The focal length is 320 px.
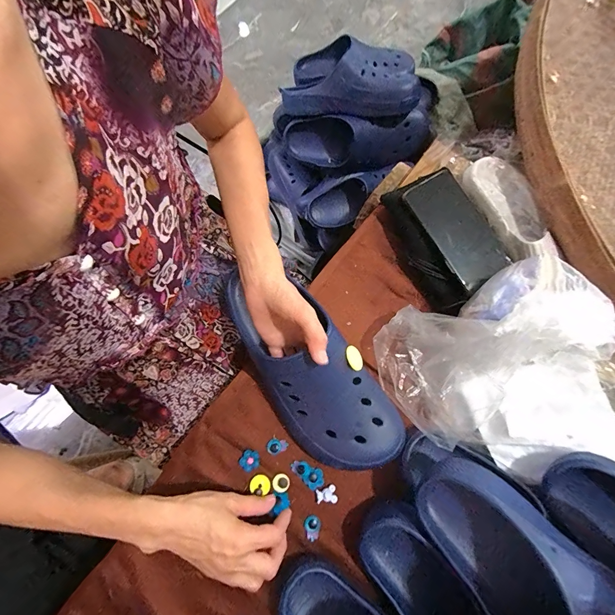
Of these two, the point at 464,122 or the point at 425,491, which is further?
the point at 464,122

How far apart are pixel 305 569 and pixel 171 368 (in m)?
0.304

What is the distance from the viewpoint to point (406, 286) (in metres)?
0.487

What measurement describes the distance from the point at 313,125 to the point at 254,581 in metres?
0.786

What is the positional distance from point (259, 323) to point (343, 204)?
1.592 feet

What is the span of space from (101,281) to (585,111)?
29.53 inches

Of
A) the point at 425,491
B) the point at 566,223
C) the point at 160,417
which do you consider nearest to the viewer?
the point at 425,491

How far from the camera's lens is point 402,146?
0.701 metres

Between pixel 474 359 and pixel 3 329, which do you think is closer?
pixel 3 329

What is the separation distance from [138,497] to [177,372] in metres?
0.184

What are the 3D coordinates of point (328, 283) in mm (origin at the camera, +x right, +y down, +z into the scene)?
(31, -36, 486)

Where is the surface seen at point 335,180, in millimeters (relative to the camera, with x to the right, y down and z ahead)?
(66, -300, 770)

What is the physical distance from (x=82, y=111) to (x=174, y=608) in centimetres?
50.2

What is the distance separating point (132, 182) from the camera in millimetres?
243

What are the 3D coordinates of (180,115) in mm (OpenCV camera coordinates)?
(-119, -180, 303)

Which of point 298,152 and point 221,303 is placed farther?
point 298,152

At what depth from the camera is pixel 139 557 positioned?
15.26 inches

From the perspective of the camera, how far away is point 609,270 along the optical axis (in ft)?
1.239

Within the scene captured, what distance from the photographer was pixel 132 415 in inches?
18.88

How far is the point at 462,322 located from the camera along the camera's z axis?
36.2 cm

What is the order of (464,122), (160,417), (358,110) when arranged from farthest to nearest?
(464,122) → (358,110) → (160,417)

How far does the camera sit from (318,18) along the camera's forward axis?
5.405 feet

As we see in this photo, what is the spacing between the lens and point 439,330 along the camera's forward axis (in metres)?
0.386
